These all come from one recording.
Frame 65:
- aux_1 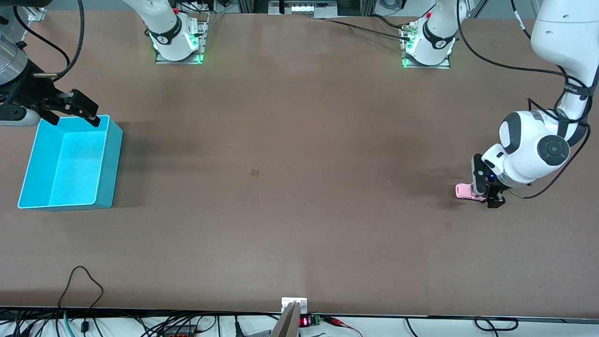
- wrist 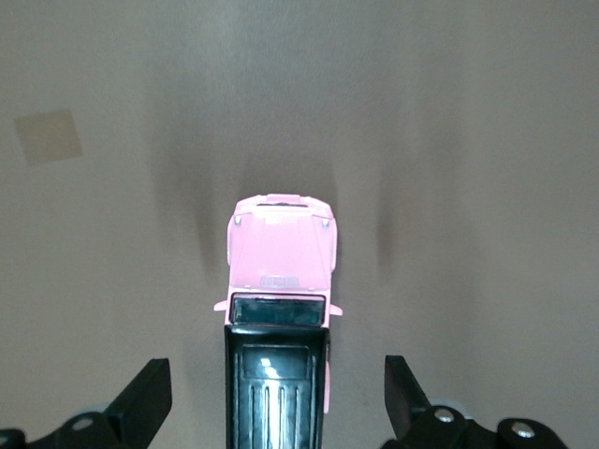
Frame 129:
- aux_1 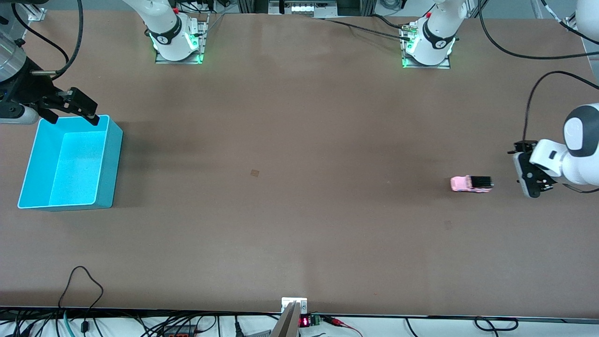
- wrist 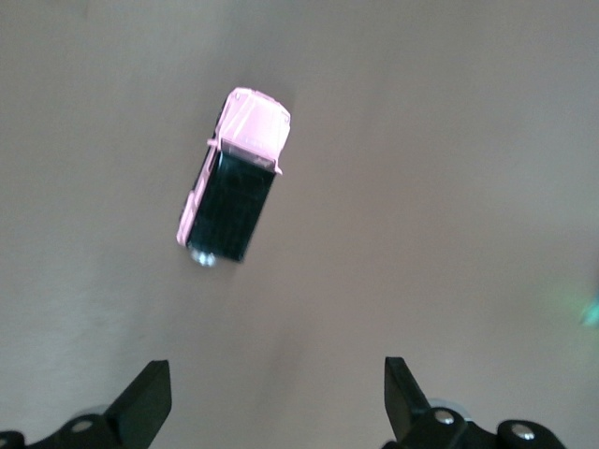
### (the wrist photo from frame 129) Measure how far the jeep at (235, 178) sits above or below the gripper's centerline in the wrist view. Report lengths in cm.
Around 8.8cm up, I think.

